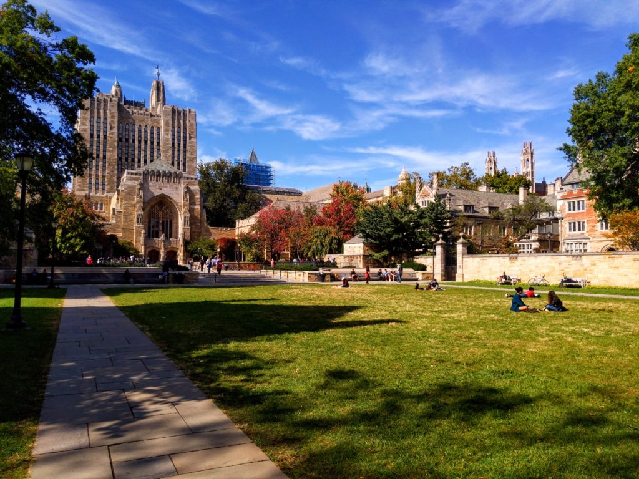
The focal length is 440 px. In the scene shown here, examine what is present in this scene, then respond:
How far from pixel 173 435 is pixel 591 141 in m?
32.2

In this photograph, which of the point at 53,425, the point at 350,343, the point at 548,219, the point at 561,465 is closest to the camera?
the point at 561,465

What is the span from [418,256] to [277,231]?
19143 millimetres

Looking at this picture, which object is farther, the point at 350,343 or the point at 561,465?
the point at 350,343

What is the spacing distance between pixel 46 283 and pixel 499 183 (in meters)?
68.9

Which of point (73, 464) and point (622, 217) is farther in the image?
point (622, 217)

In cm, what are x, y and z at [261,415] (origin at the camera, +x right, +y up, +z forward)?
(-64, -195, 491)

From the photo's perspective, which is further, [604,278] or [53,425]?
[604,278]

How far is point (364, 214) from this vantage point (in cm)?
4503

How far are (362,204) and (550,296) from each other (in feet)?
157

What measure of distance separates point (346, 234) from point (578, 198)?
25.9m

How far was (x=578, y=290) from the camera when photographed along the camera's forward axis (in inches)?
1001

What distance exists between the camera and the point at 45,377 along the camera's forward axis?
21.4 feet

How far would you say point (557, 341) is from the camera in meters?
9.56

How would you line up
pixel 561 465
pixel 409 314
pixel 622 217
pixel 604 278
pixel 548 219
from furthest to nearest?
pixel 548 219 → pixel 622 217 → pixel 604 278 → pixel 409 314 → pixel 561 465

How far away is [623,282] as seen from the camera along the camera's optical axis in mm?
26812

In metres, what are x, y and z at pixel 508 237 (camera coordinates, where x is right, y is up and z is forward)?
(20.79, 0.24, 49.00)

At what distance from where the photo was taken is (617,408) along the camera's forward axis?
17.1 ft

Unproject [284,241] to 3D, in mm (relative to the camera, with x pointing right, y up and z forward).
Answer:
(-4292, -193, 55125)

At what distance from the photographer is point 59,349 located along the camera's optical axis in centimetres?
841

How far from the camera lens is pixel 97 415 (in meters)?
4.96

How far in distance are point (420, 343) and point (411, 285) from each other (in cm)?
2170

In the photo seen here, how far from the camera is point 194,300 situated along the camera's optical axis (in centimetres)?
1850
